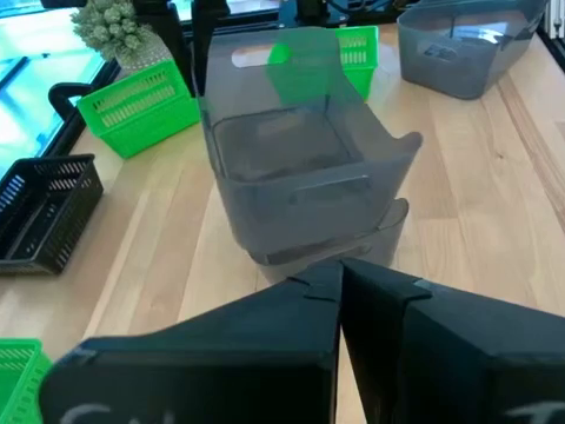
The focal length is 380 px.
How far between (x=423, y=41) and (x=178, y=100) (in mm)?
344

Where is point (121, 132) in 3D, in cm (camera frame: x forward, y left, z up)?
(52.9, 21.8, 10.8)

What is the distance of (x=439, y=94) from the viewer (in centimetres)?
52.8

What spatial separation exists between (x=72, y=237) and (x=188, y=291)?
0.170m

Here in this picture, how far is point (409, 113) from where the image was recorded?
512 mm

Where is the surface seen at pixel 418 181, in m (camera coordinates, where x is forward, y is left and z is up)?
(0.425, -0.155, 0.034)

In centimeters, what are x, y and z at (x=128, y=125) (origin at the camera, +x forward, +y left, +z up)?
(52.9, 20.8, 11.8)

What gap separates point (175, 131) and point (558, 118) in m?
0.514

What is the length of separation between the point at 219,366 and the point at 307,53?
382mm

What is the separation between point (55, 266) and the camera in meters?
0.419

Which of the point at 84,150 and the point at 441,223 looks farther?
the point at 84,150

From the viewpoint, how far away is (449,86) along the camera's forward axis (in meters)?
0.514

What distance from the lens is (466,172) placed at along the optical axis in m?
0.421

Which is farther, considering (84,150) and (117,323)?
(84,150)

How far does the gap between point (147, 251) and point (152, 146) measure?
201mm

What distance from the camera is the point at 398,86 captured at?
1.836ft

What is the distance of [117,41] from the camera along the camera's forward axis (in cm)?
62.7

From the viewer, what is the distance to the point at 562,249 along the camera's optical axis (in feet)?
1.108

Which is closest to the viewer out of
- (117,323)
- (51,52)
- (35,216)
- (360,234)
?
(360,234)

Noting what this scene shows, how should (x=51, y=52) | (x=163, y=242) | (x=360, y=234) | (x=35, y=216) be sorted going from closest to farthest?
1. (x=360, y=234)
2. (x=163, y=242)
3. (x=35, y=216)
4. (x=51, y=52)

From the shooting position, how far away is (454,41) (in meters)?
0.463

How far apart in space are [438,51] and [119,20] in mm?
487

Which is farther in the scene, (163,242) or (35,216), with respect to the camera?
(35,216)
